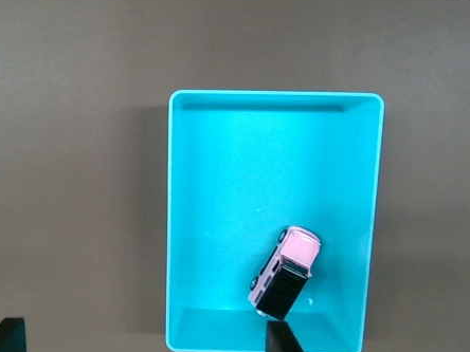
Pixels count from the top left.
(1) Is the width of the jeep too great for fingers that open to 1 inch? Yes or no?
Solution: Yes.
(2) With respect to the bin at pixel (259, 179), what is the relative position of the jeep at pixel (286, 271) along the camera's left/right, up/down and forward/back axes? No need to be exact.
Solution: Right by 1 inch, down by 5 inches, back by 2 inches.
